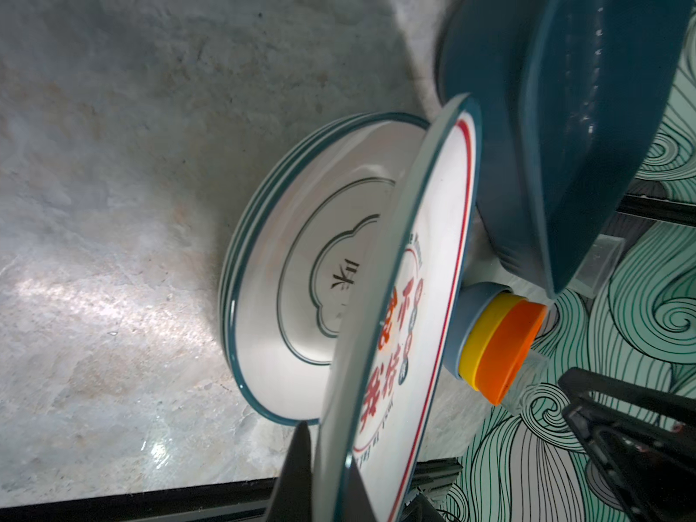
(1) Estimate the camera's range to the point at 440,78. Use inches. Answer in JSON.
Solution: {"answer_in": 8.4}
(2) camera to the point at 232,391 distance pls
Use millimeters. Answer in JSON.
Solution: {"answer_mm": 194}
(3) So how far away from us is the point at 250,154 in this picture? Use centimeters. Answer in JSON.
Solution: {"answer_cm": 14.9}
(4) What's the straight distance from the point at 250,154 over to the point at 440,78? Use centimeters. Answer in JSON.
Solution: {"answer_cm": 14.6}
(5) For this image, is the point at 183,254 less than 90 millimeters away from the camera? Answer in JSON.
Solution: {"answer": false}
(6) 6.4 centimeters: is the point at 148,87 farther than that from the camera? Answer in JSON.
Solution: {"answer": true}
